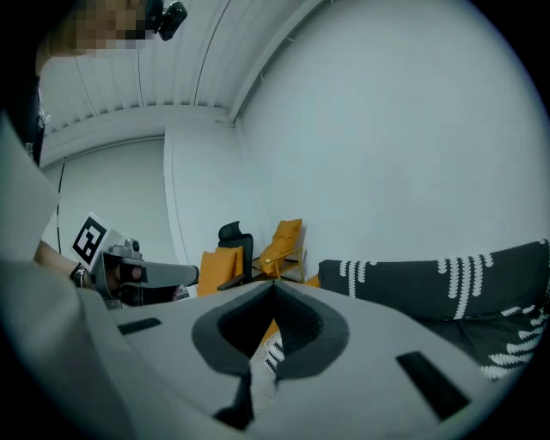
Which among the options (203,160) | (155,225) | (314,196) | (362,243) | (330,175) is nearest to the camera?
(362,243)

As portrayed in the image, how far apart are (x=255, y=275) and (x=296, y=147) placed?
142.2cm

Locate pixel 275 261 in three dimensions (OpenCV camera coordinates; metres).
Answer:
(0.009, 0.307, 0.901)

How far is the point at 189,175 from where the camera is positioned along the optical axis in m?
1.292

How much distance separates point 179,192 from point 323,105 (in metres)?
1.553

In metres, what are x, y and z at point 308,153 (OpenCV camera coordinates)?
(0.261, -0.504, 0.923)

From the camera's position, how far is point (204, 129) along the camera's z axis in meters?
1.451

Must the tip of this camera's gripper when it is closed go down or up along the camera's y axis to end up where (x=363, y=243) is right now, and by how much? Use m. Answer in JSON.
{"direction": "down", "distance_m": 0.099}

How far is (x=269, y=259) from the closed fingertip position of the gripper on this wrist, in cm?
80.2

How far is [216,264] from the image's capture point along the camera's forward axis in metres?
1.034

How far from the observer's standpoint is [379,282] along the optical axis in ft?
1.852

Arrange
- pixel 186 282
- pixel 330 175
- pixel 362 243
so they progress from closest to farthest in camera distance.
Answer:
pixel 186 282 < pixel 362 243 < pixel 330 175

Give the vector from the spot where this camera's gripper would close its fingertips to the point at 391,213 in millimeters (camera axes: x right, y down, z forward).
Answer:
(622, -80, 439)

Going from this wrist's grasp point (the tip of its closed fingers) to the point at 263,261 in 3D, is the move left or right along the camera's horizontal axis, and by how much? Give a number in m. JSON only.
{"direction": "left", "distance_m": 0.082}

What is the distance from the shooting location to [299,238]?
1168 millimetres

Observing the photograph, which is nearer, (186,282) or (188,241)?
(186,282)

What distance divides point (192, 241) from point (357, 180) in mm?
1521

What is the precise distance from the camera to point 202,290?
95.7cm

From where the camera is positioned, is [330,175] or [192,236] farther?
[192,236]

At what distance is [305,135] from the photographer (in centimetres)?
90.5

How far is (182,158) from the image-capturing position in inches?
49.83

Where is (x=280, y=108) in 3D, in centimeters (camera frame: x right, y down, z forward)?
(6.3, -107.3, 104.3)

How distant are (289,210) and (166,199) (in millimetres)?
1278

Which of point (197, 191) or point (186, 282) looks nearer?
point (186, 282)

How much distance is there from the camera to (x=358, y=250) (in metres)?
0.726

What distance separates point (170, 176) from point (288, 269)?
60.22 inches

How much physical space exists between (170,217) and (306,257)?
4.596 feet
